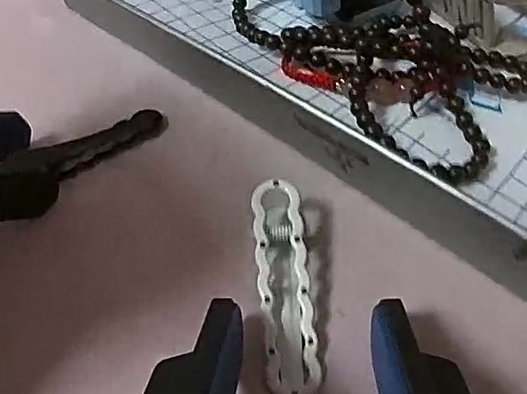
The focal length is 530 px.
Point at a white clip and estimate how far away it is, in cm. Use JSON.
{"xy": [278, 228], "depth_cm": 14.1}
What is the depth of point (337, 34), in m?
0.186
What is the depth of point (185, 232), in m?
0.149
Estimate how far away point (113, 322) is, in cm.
13.1
